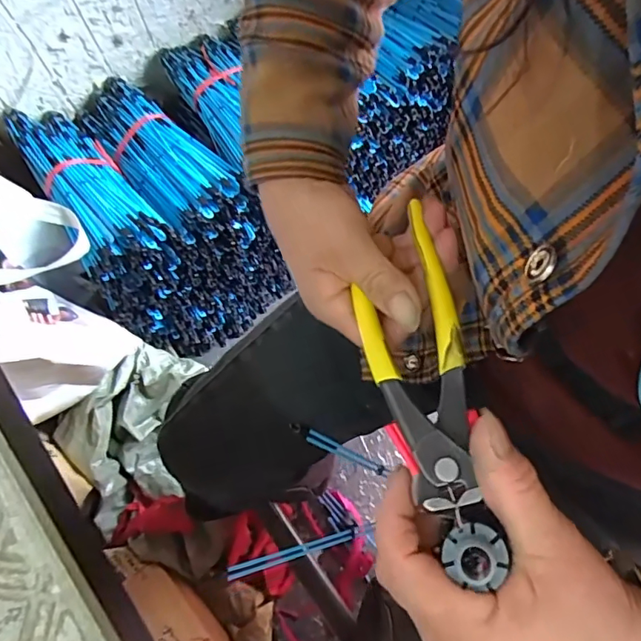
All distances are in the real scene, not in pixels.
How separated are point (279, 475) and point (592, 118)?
36.4 cm

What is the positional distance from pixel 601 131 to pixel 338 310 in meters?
0.147

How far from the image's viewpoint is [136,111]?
2.474 ft

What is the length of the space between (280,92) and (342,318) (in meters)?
0.124

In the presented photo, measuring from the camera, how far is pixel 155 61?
2.655ft

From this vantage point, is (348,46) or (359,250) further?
(348,46)

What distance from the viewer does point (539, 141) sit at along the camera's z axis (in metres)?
0.163

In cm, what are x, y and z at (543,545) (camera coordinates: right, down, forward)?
(8.4, 8.4, 18.4)

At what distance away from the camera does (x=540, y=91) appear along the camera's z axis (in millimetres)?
154

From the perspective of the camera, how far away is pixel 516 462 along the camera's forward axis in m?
0.186

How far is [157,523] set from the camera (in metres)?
0.837

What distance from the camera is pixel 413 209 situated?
10.90 inches

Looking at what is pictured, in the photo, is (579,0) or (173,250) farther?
(173,250)

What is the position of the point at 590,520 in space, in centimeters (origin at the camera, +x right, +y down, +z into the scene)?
(19.2, 14.2, 34.5)

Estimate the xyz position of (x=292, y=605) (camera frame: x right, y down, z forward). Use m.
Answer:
(-0.045, 0.493, 0.894)

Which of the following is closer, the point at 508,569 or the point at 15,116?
the point at 508,569

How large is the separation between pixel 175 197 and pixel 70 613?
1.872 ft

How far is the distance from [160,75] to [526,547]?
876mm

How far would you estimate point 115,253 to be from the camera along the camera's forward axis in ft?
2.168

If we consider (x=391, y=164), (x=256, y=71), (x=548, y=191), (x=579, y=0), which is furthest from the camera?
(x=391, y=164)

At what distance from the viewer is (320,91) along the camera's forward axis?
27.0 cm

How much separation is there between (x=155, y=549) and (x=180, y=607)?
0.308 ft

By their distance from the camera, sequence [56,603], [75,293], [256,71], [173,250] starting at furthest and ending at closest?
[75,293], [173,250], [256,71], [56,603]
